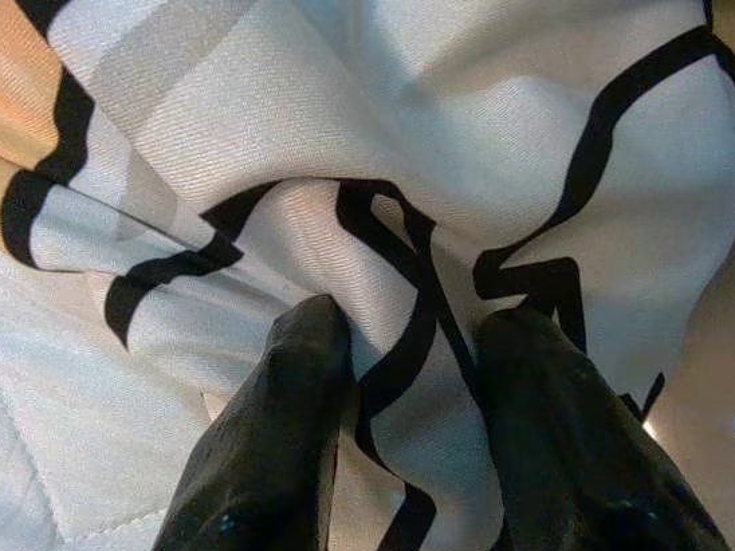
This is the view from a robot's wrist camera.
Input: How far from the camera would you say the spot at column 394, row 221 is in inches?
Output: Looks like 3.5 inches.
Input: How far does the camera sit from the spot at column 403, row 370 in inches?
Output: Close to 3.4 inches.
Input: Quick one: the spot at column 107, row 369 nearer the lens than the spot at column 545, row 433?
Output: no
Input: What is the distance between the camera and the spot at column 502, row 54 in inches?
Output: 3.3 inches from the camera.
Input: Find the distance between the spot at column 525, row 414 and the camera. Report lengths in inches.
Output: Its depth is about 2.9 inches.
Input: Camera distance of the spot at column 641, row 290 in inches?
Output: The camera is 4.3 inches from the spot at column 641, row 290.
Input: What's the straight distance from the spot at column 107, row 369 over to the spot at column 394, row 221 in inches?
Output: 2.6 inches or so.
